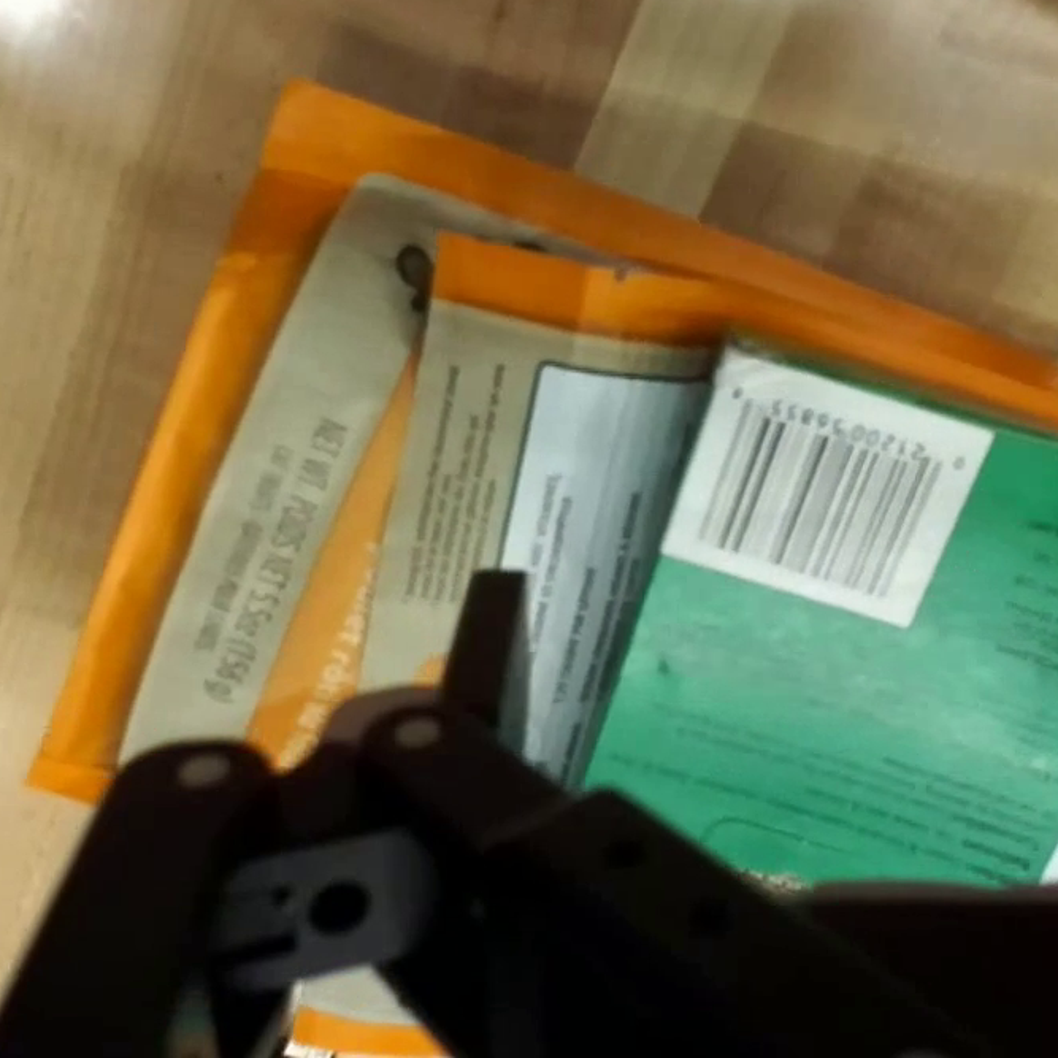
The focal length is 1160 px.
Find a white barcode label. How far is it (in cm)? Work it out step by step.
Position in the image: (830, 473)
Opposite edges: (695, 450), (951, 530)
Size in the image = sqrt((951 - 695)^2 + (530 - 450)^2) = 268 px
True size: about 4.4 cm
Distance = focal length * true size / size in the image = 1160 * 4.4 / 268 = 19.0 cm
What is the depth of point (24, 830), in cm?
28.2
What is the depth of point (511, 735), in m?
0.13
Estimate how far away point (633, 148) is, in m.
0.23
